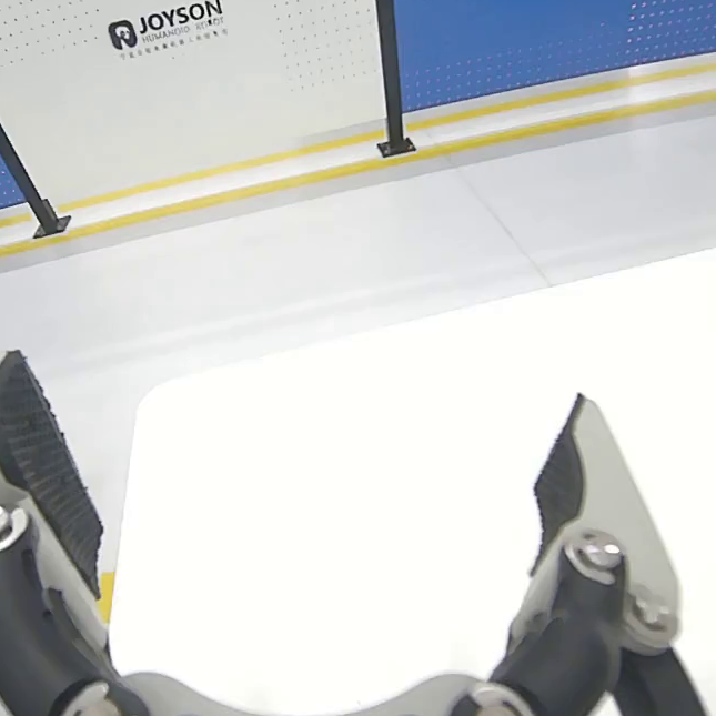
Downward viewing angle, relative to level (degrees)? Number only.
42
